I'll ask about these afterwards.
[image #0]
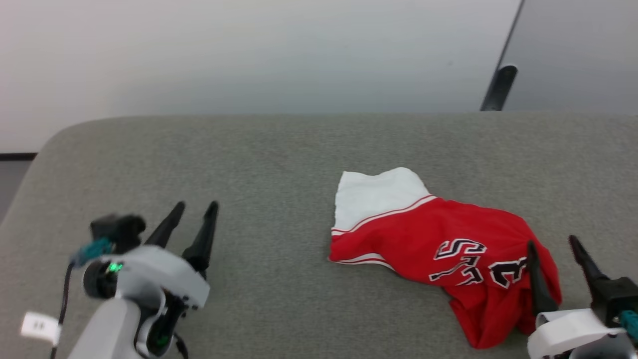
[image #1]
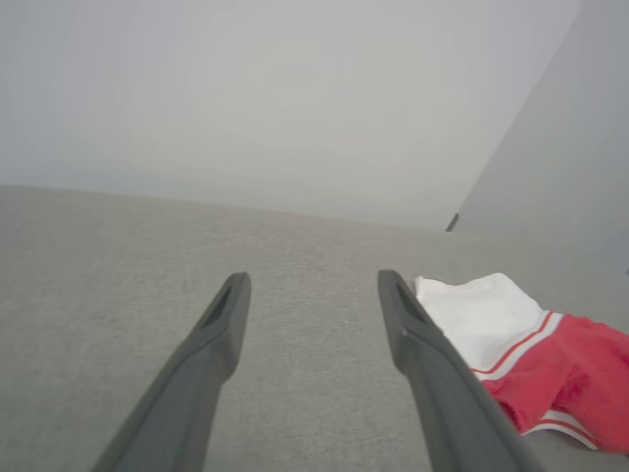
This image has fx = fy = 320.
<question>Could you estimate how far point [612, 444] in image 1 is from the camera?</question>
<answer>Point [612, 444] in image 1 sits 0.214 m from the camera.</answer>
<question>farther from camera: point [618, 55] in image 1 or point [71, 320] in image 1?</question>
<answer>Of point [618, 55] in image 1 and point [71, 320] in image 1, the more remote from the camera is point [618, 55] in image 1.</answer>
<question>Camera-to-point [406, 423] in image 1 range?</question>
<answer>Along the camera's viewing axis, point [406, 423] in image 1 is 0.215 m out.</answer>
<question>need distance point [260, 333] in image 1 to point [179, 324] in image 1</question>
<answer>Measured in 3D, the distance from point [260, 333] in image 1 to point [179, 324] in image 1 is 0.060 m.</answer>
